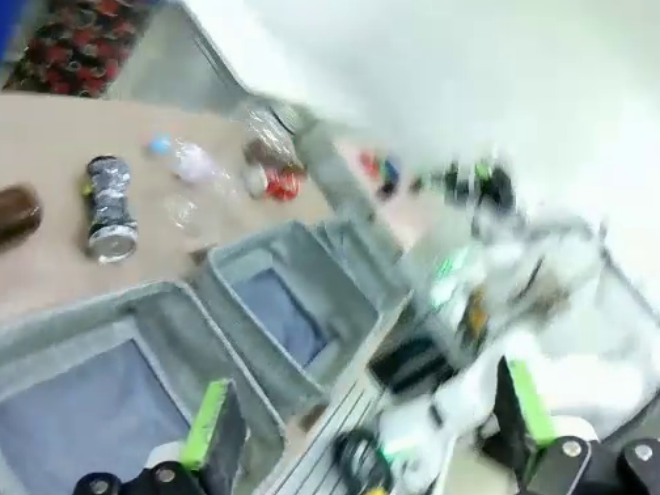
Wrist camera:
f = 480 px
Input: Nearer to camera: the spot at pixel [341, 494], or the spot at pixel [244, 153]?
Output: the spot at pixel [341, 494]
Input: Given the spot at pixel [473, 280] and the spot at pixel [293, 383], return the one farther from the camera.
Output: the spot at pixel [473, 280]
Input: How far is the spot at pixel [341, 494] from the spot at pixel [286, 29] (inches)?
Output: 96.2 in
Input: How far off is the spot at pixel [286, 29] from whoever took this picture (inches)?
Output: 99.6 in
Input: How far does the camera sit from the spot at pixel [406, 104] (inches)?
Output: 119.6 in
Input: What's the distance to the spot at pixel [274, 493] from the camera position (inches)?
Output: 26.9 in
